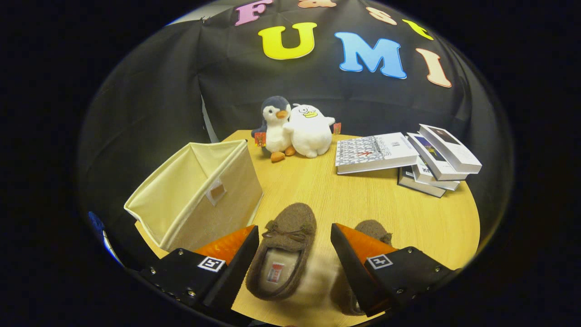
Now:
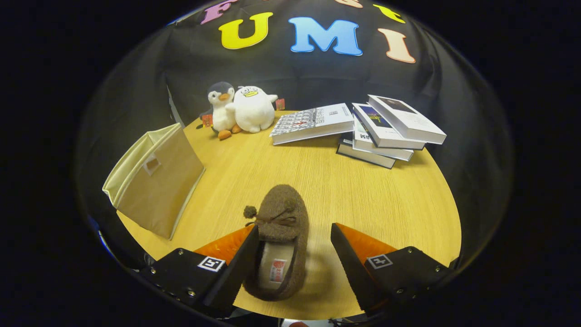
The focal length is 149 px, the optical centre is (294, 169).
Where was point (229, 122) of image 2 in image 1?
[284, 144]
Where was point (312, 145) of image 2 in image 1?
[375, 175]
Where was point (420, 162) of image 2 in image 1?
[460, 190]
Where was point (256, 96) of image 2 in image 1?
[316, 118]
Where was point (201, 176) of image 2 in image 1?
[260, 203]
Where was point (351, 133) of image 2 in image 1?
[413, 166]
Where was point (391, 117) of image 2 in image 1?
[445, 151]
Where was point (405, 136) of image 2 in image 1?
[456, 169]
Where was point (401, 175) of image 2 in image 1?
[446, 203]
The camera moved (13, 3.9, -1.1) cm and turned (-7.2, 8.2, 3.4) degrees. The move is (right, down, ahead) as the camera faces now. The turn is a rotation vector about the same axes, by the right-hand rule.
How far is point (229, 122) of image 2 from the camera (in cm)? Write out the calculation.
Same point in image 1: (284, 144)
Lens distortion: too large to triangulate
Depth ~ 48.7 cm
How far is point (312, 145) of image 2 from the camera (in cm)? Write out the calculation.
Same point in image 1: (375, 175)
Lens distortion: too large to triangulate
Depth ~ 43.2 cm
